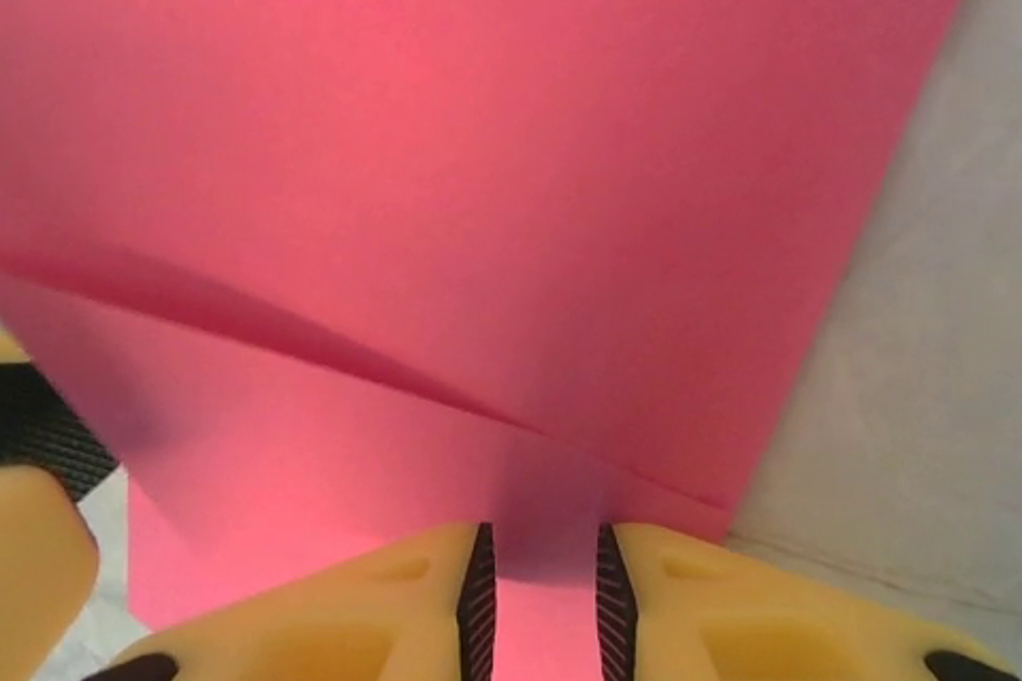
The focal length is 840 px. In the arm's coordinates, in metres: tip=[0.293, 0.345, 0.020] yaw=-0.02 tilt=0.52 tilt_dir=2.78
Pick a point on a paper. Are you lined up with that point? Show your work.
Paper: pixel (464, 80)
Going straight down, the gripper lands at: (558, 548)
Offset right in the image ~ -0.009 m
Offset up in the image ~ 0.052 m
Image right, in the arm's axes = (cos(yaw), sin(yaw)) = (cos(-0.02), sin(-0.02)) = (1.000, -0.020)
Image up, in the arm's axes = (-sin(yaw), cos(yaw)) = (0.020, 1.000)
Move = offset right * image right + offset up * image up = -0.009 * (1.000, -0.020) + 0.052 * (0.020, 1.000) = (-0.008, 0.052) m
Target = tip + move = (0.293, 0.345) + (-0.008, 0.052) = (0.285, 0.397) m
Length of the move = sqrt((-0.008)**2 + 0.052**2) = 0.053 m
Lined up (within 0.02 m)? 0.053 >= 0.02, so no
